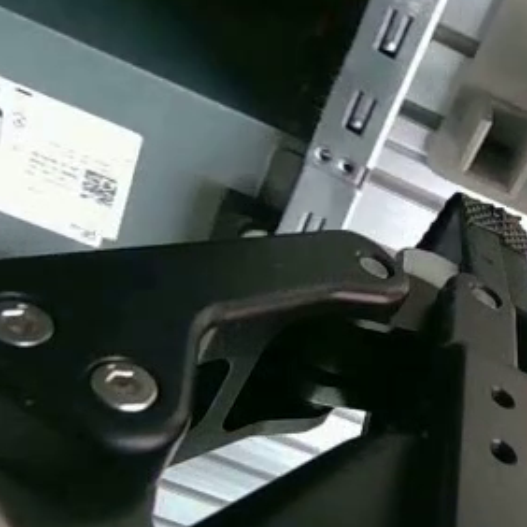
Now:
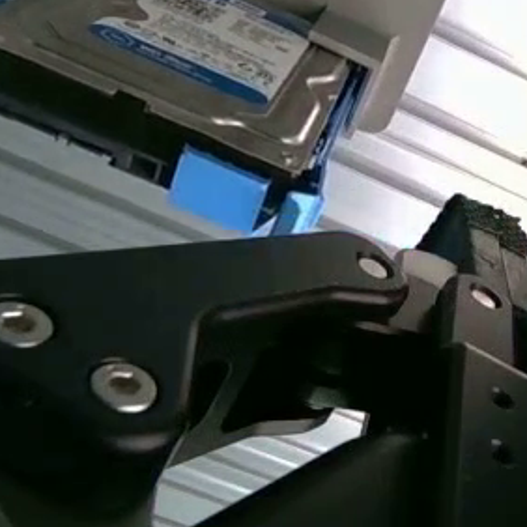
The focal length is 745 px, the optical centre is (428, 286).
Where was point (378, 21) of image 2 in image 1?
out of view
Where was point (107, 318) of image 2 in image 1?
on the gripper
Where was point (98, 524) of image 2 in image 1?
on the gripper
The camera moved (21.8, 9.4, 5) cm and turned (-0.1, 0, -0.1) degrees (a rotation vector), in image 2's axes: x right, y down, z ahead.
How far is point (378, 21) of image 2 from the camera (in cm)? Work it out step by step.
Match in image 1: out of view, so can't triangulate
Depth by eye ≈ 33.4 cm
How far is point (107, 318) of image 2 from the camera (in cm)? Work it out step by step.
Match in image 1: it moves with the camera, so can't triangulate
Depth by eye ≈ 7.8 cm
